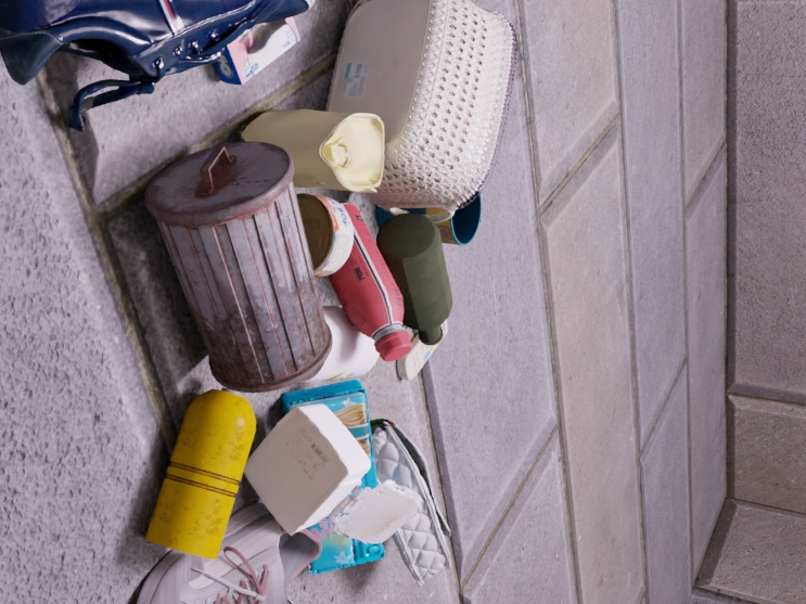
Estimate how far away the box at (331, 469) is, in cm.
103.4
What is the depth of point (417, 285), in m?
1.124
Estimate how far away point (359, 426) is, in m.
1.103
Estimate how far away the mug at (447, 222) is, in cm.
120.5
